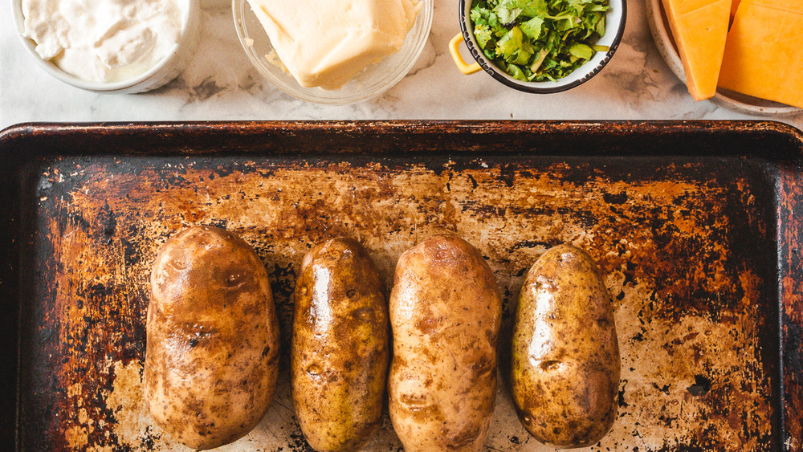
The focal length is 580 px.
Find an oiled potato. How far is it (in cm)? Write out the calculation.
Pixel: (565, 351)
Opposite edges: (562, 245), (568, 447)
Size in the image = √((568 − 562)² + (447 − 245)²) = 202 px
Real size ≈ 11.3 cm
Depth = focal length × real size ÷ size in the image = 580 × 11.3 ÷ 202 = 32.4 cm
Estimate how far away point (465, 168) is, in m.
0.369
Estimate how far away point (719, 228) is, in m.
0.372
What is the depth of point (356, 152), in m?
0.370
